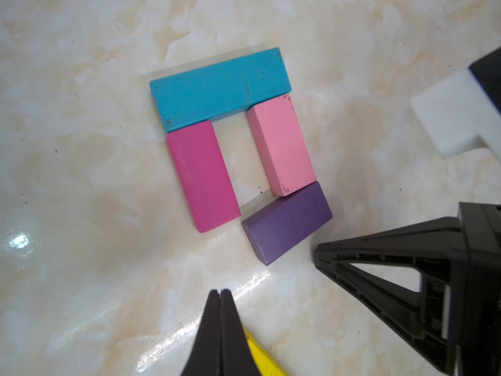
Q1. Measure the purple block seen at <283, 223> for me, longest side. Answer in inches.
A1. 2.4in

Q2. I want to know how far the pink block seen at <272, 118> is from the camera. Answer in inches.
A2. 5.5in

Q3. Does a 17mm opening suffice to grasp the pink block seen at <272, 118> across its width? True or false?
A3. false

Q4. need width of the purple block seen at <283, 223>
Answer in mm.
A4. 31mm

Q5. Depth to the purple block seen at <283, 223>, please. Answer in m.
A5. 0.143m

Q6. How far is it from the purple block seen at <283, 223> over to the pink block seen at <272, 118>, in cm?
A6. 6.7cm

